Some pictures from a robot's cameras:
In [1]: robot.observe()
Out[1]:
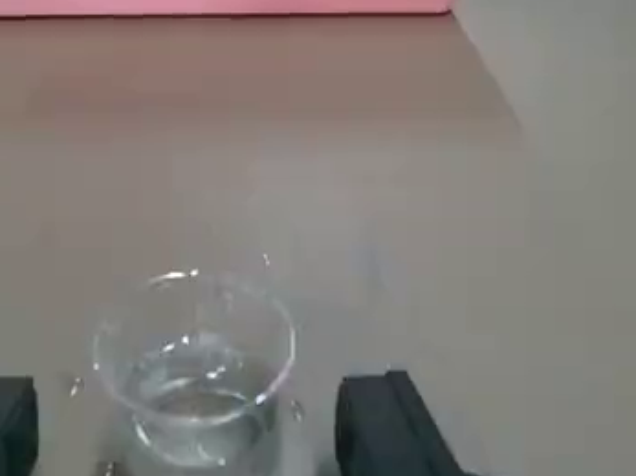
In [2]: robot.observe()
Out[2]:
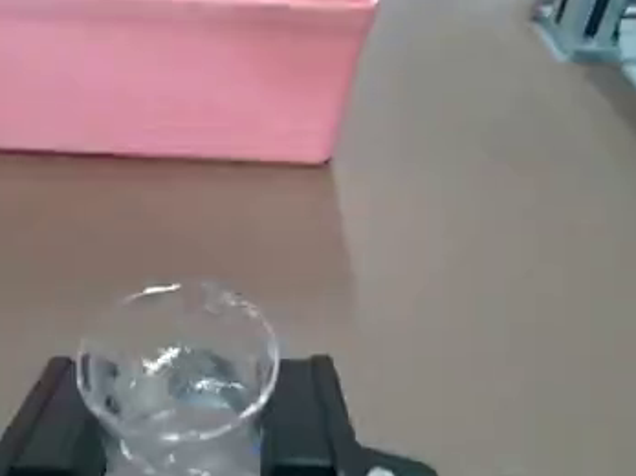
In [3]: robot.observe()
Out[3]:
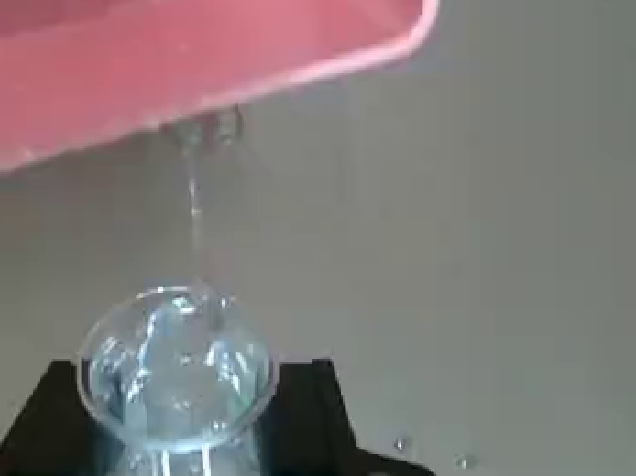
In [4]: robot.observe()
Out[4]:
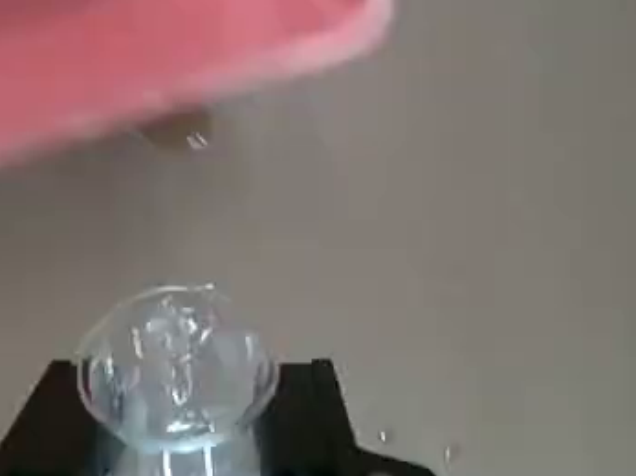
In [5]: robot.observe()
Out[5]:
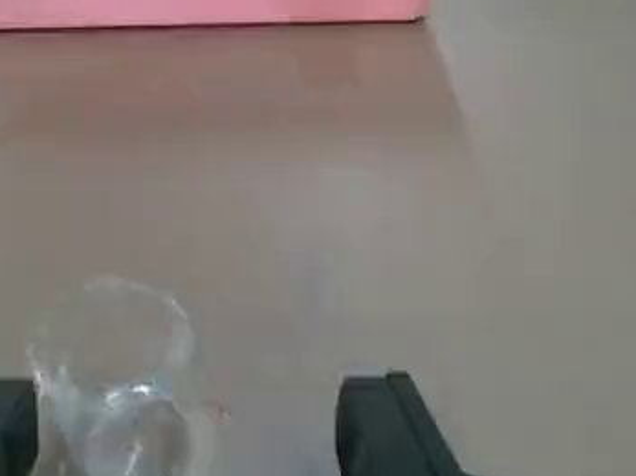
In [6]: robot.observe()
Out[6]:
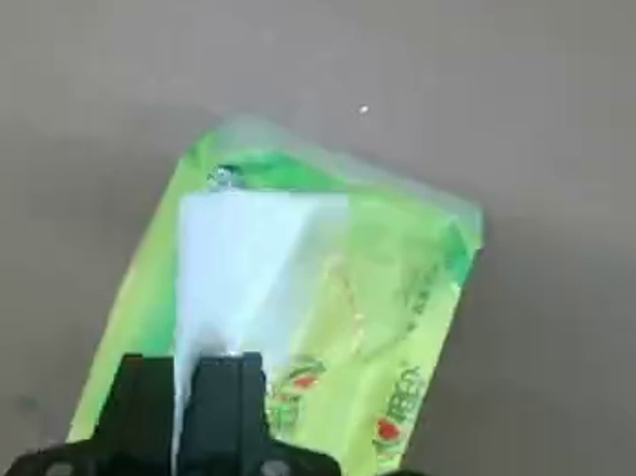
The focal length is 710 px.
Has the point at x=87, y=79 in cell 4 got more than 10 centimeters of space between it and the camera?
Yes.
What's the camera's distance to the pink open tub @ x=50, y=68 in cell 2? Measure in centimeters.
33.9 centimeters.
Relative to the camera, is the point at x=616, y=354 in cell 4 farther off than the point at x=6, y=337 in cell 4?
Yes.
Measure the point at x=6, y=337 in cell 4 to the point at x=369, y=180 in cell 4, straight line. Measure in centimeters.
18.6 centimeters.
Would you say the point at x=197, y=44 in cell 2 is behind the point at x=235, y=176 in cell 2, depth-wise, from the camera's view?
No.
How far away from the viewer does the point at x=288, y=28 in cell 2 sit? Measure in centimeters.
33.8 centimeters.
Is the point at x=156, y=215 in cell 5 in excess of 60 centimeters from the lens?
No.
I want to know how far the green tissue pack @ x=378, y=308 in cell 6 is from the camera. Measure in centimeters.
21.4 centimeters.
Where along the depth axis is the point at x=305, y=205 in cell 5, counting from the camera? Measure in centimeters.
28.5 centimeters.
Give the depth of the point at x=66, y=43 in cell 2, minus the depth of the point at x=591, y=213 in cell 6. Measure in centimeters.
5.9 centimeters.
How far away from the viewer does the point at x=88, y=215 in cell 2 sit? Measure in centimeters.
35.0 centimeters.
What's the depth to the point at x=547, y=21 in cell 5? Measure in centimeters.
40.9 centimeters.
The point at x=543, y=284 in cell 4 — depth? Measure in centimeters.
39.4 centimeters.
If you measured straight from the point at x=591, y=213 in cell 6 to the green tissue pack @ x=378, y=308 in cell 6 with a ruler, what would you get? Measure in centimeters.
10.3 centimeters.
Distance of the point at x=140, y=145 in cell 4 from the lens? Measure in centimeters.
29.5 centimeters.
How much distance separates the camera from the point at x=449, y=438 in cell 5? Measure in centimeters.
21.4 centimeters.
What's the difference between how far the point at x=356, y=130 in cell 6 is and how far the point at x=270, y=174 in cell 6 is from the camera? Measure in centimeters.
5.4 centimeters.
